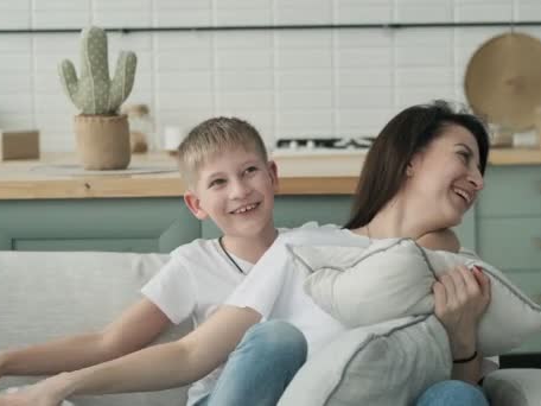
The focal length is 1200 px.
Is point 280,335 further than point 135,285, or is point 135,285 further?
point 135,285

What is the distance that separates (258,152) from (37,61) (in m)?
2.58

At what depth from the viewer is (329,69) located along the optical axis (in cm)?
471

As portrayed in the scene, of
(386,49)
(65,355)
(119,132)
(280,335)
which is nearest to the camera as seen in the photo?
(280,335)

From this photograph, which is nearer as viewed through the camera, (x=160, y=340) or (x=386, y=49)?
(x=160, y=340)

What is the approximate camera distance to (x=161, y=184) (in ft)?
10.3

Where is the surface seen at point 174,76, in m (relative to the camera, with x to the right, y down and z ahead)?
(-0.38, -0.50, 4.71)

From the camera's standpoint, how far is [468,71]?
4678 millimetres

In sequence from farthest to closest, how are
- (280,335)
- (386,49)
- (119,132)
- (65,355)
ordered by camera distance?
(386,49), (119,132), (65,355), (280,335)

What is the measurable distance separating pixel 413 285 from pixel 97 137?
168 cm

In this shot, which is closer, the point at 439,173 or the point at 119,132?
the point at 439,173

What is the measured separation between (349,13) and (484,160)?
2484mm

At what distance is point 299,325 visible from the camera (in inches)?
85.5

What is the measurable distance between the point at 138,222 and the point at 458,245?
118 centimetres

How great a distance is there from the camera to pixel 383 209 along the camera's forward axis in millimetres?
2264

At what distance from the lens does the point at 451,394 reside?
1776 millimetres

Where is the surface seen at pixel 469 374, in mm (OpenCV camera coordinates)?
(333, 288, 2000)

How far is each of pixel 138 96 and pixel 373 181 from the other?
2.54 meters

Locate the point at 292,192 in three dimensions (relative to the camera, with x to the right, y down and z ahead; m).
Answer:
(0.06, -0.03, 3.11)

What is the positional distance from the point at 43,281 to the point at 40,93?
2.25 metres

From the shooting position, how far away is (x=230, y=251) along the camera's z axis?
2420mm

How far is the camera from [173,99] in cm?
472

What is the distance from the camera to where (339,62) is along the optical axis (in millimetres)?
4711
